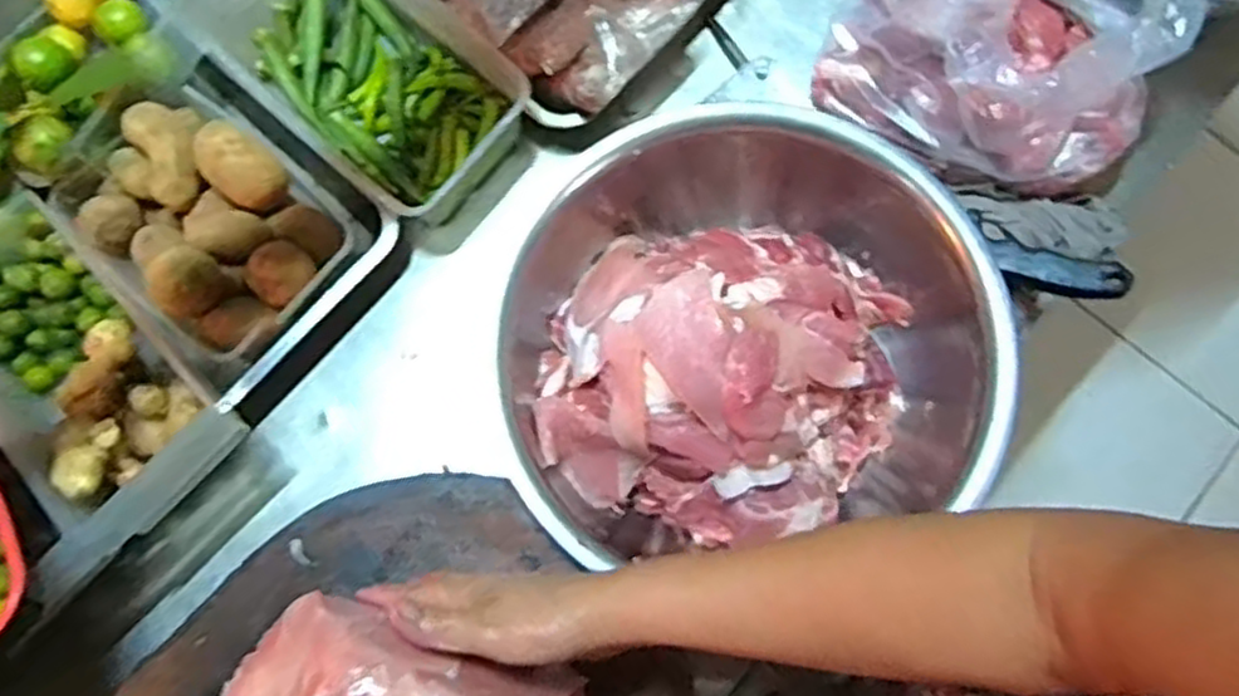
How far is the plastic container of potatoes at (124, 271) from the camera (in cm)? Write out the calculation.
Edges: (98, 110), (309, 306)
True size ~ 23.7 cm
Size in the image = sqrt((309 - 98)**2 + (306 - 110)**2) = 288 px
Focal length ~ 870 px
Distance from the camera = focal length * true size / size in the image = 870 * 23.7 / 288 = 71.6 cm
